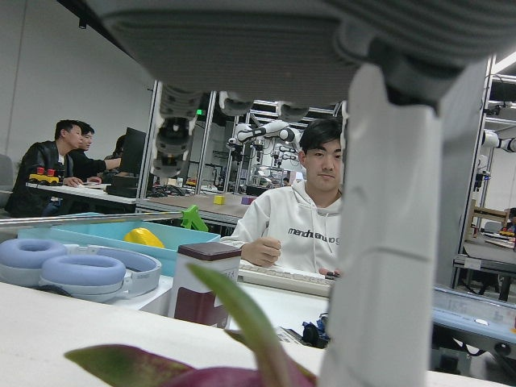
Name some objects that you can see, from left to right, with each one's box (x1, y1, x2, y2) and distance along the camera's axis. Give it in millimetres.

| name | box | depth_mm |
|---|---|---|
| blue headphones | [0, 239, 161, 302] | 427 |
| light blue plastic bin | [18, 221, 220, 277] | 790 |
| green purple plant | [64, 264, 316, 387] | 152 |
| yellow object | [123, 227, 164, 248] | 779 |
| green plastic clamp | [181, 205, 209, 231] | 1050 |
| white keyboard | [239, 263, 338, 297] | 842 |

